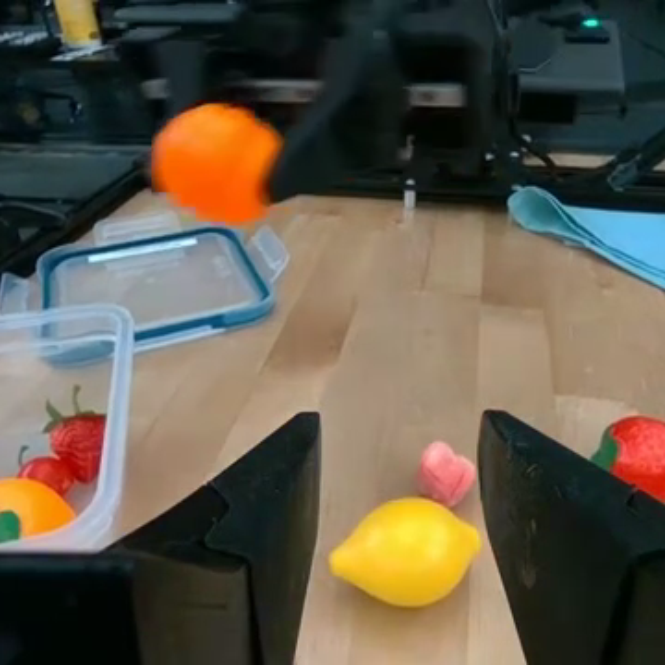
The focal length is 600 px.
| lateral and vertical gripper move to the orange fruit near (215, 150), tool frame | Left 61 millimetres, up 45 millimetres |
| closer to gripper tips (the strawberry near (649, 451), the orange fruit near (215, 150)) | The orange fruit |
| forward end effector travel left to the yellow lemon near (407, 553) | 98 millimetres |
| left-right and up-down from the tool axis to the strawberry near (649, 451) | Right 128 millimetres, down 88 millimetres |
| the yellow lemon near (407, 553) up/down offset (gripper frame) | Down 106 millimetres |
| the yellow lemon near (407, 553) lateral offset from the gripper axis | Right 13 millimetres |
